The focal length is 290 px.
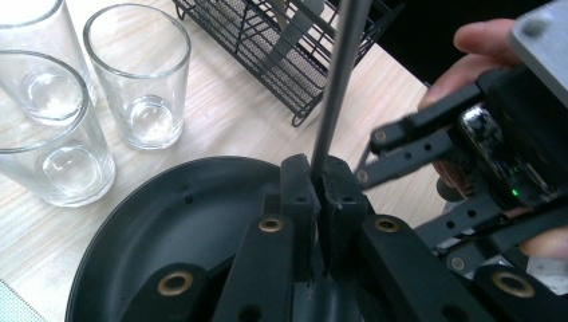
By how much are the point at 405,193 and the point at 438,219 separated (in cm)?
23.4

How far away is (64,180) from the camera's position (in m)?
0.185

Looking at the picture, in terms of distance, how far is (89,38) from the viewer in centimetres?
17.6

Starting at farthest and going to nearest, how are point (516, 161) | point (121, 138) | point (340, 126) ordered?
point (340, 126)
point (121, 138)
point (516, 161)

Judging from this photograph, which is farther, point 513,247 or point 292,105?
point 292,105

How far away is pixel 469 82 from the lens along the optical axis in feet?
0.464

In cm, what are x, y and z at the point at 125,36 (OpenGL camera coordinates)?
(-11.6, 9.1, -21.1)

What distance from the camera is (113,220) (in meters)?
0.204

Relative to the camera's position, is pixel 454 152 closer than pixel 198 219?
Yes

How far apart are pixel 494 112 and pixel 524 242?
2.19 inches

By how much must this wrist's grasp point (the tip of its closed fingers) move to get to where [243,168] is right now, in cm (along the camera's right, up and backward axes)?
(-4.6, 0.1, -14.6)

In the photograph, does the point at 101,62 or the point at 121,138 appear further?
the point at 121,138

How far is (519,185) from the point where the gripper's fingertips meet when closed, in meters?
0.087

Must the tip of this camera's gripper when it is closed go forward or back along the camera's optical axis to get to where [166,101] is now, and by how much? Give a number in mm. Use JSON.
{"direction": "forward", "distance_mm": 97}

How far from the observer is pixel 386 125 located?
0.490 feet

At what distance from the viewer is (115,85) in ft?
0.600

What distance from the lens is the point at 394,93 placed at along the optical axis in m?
0.424

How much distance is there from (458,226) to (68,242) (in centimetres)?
26.1

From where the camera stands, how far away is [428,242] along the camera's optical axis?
13.2 cm

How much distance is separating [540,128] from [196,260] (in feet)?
0.738

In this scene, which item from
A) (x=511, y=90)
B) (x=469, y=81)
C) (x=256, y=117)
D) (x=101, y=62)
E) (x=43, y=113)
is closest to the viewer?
(x=511, y=90)

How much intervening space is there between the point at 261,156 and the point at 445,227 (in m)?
0.205

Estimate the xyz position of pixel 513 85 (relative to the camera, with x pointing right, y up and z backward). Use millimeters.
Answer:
(79, 26, -100)

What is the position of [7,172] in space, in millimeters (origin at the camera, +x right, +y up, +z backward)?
(-154, -6, -161)

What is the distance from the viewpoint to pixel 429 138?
0.140m

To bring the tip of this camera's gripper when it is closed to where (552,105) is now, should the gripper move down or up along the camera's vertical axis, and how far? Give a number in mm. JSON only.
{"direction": "up", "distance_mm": 26}

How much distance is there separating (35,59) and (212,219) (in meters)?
0.157
